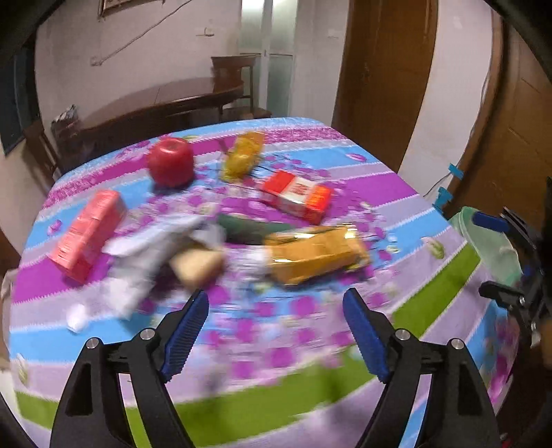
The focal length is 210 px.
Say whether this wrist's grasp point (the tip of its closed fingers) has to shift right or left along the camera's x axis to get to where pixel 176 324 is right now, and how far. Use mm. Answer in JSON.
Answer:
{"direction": "left", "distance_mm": 43}

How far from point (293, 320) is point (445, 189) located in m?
1.510

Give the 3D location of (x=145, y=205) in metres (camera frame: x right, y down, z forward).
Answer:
(-0.188, -0.042, 0.264)

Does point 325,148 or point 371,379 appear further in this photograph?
point 325,148

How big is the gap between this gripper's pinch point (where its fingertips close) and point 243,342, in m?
0.071

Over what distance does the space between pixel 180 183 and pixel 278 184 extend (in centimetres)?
14.8

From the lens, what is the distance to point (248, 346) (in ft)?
0.527

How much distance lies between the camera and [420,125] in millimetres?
1102

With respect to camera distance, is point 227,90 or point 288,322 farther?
point 227,90

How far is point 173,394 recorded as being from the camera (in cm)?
12.1

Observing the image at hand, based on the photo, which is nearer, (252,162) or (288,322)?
(288,322)

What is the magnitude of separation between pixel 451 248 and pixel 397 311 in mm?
178

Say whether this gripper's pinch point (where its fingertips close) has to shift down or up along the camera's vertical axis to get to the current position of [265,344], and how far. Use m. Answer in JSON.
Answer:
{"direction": "down", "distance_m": 0.059}

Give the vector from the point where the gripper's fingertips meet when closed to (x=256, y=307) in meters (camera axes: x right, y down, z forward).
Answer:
(-0.017, 0.032, 0.055)

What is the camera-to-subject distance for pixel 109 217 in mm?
213

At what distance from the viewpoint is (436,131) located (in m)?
1.001

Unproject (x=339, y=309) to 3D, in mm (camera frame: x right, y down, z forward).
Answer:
(61, 72, 188)

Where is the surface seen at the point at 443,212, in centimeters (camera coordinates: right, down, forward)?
(119.8, -15.9, 116.5)

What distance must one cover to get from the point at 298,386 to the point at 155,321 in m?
0.138

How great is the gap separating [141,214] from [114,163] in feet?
0.771

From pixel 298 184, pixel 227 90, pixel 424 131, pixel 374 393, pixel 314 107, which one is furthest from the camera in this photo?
pixel 314 107

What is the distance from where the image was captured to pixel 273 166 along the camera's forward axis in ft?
1.155

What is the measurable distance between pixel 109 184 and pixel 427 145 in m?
1.690

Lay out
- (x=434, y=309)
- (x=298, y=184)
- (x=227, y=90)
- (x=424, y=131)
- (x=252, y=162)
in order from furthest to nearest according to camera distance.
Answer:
(x=424, y=131) > (x=227, y=90) > (x=252, y=162) > (x=298, y=184) > (x=434, y=309)

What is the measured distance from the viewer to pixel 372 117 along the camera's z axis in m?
1.656

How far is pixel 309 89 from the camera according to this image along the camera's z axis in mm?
1994

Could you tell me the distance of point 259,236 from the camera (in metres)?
0.226
